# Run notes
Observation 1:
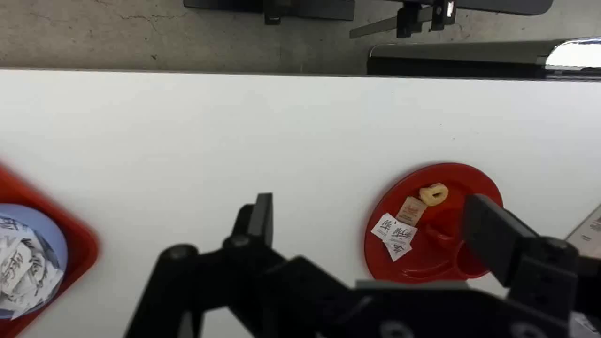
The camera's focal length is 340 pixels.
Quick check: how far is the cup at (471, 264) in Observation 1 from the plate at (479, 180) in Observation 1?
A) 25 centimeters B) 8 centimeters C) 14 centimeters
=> C
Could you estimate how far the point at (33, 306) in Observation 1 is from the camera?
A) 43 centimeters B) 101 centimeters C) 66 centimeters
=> A
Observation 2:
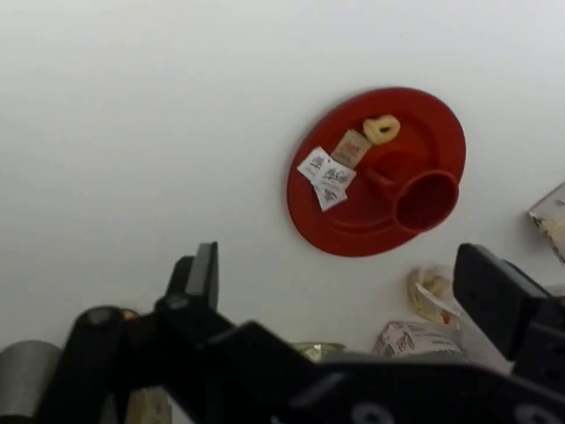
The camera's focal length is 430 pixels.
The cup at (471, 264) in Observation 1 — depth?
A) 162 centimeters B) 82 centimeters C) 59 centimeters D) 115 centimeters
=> C
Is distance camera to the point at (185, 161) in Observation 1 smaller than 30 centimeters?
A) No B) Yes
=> A
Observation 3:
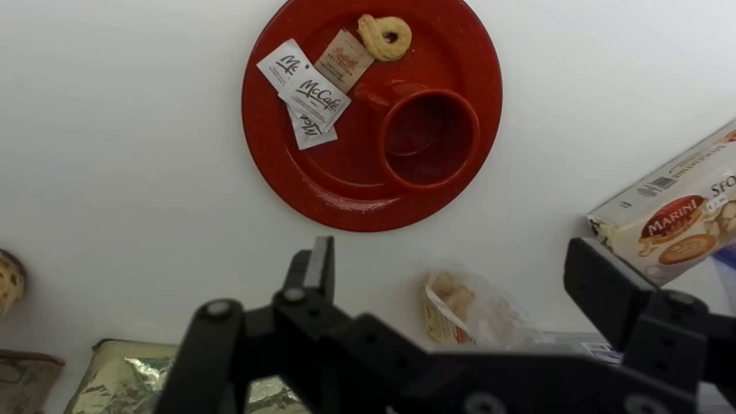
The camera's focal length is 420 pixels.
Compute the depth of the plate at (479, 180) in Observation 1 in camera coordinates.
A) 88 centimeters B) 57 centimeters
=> B
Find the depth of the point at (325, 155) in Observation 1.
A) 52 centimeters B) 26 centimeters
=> A
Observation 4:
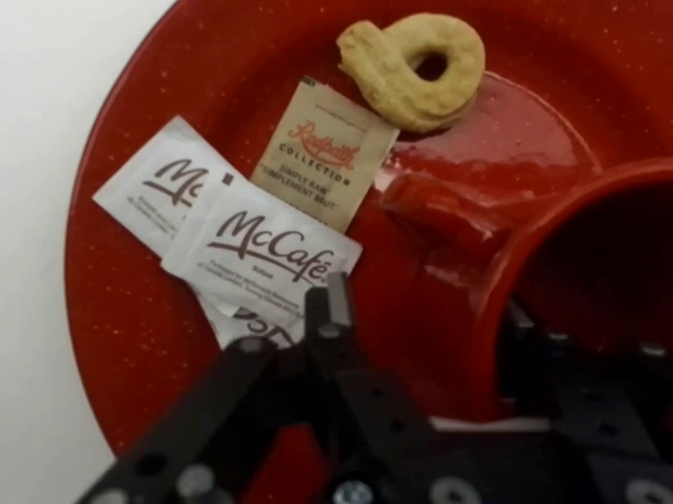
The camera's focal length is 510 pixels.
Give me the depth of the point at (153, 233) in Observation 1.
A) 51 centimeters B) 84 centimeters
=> A
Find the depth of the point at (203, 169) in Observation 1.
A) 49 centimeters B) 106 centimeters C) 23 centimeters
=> A
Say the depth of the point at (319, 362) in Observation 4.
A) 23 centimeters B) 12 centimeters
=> B
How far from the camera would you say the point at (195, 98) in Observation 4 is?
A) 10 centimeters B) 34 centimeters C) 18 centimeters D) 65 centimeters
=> C
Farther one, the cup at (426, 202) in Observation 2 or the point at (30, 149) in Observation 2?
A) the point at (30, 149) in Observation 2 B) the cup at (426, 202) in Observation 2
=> B
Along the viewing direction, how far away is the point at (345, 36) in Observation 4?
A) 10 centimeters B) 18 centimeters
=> B
